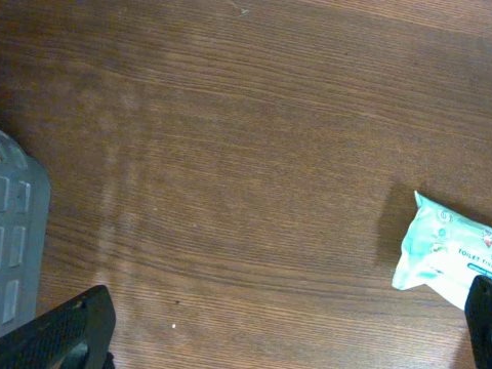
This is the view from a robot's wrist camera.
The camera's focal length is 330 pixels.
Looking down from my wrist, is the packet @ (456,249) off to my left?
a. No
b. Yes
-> a
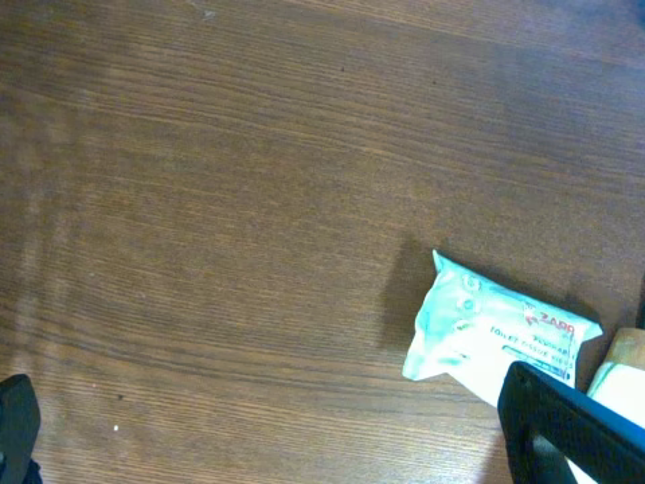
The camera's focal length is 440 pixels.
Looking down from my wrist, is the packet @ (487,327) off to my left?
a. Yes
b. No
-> b
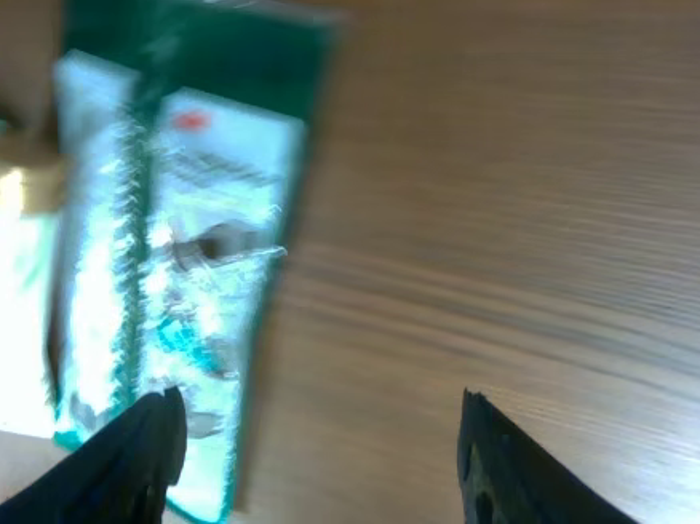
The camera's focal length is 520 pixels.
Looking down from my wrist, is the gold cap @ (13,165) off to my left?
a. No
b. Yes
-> b
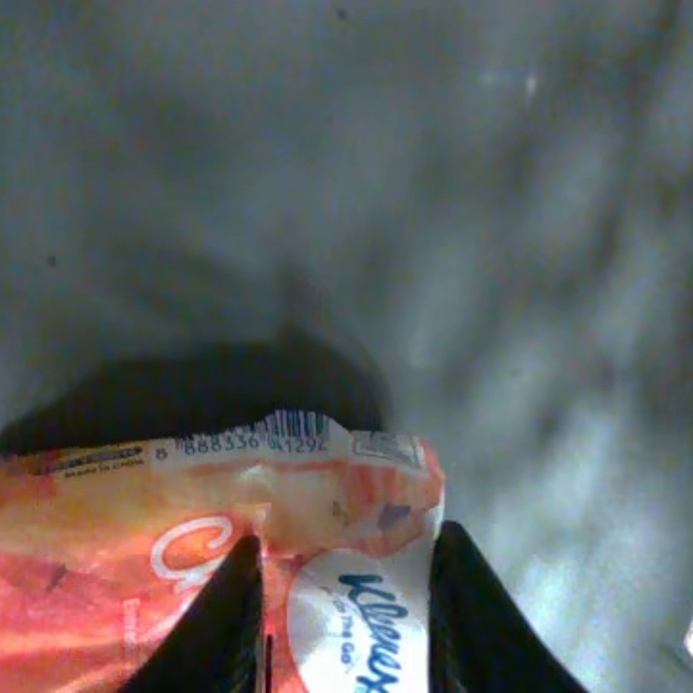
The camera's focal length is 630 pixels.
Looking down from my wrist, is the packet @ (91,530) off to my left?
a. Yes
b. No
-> a
